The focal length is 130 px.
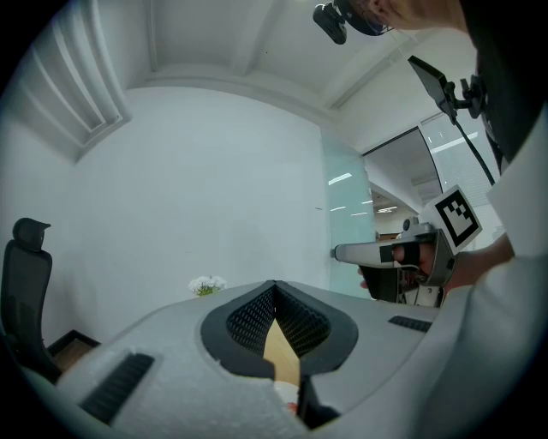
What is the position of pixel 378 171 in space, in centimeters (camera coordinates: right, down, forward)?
(212.8, -94.8, 214.7)

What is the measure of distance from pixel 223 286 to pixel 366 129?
255.2 cm

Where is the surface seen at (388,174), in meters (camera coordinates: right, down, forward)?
(2.652, -1.016, 2.342)

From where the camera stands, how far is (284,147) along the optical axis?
1132mm

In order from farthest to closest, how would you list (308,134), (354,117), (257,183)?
1. (354,117)
2. (308,134)
3. (257,183)

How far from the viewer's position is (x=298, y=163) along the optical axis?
116.4 centimetres

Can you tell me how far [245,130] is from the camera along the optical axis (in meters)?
1.000

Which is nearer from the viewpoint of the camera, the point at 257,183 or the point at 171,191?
the point at 171,191

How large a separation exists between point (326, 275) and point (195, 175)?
1373 mm

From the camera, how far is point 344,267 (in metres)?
1.115

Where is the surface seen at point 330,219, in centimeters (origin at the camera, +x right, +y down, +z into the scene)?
(53.0, 1.6, 114.6)

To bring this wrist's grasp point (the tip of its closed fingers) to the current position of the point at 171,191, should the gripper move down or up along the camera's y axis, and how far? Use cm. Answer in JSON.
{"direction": "up", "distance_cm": 23.2}

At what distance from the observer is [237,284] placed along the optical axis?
0.814m

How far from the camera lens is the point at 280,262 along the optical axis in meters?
0.958

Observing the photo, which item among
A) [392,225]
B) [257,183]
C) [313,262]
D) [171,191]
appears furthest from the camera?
[392,225]

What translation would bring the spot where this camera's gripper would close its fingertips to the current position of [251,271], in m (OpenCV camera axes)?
(-0.168, 0.321, 0.755)

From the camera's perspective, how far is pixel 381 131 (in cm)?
131.6

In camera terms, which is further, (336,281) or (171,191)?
(336,281)

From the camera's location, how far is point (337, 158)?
1.321 m

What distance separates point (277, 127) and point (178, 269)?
4.832 feet

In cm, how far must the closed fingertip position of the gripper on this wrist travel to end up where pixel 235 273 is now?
82.7

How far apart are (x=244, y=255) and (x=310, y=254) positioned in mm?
560

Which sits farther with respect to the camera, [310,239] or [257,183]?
[310,239]

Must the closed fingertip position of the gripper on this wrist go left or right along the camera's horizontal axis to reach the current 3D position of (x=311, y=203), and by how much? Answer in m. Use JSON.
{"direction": "right", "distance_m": 0.332}

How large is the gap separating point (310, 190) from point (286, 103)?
1494 mm

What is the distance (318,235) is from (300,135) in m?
1.066

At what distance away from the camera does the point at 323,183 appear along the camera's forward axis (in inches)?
49.27
